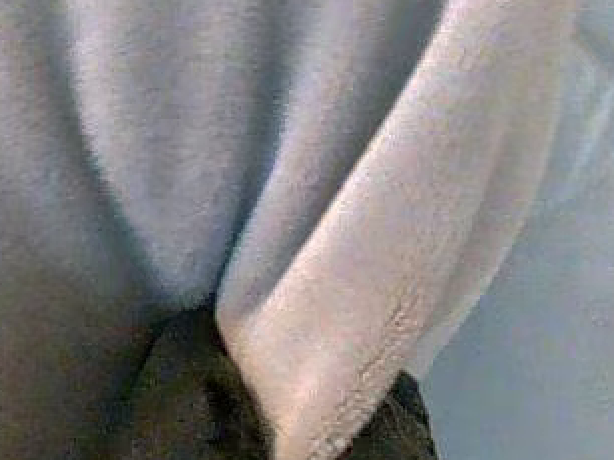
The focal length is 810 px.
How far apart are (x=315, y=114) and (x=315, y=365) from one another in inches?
0.93

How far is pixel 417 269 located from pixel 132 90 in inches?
1.27

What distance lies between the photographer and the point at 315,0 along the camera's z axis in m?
0.079

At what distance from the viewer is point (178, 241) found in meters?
0.082

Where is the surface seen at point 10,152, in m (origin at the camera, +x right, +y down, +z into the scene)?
(-0.029, -0.008, 0.076)

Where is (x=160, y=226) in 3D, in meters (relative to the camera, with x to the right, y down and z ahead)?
(-0.015, 0.000, 0.082)

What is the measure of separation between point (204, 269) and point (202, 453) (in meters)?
0.024

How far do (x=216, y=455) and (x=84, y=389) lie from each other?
0.023 m

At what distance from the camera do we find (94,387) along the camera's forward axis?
3.18 inches

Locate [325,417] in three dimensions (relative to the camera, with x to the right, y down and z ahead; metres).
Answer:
(0.002, 0.016, 0.069)

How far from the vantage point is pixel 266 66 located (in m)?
0.079

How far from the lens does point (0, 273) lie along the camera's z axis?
75 mm

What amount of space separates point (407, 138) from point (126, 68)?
2.8 centimetres

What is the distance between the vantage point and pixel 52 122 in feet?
0.254

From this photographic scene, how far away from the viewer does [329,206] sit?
0.077m

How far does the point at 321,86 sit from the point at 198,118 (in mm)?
12

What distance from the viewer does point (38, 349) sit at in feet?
0.252

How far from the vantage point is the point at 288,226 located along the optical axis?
0.078 m
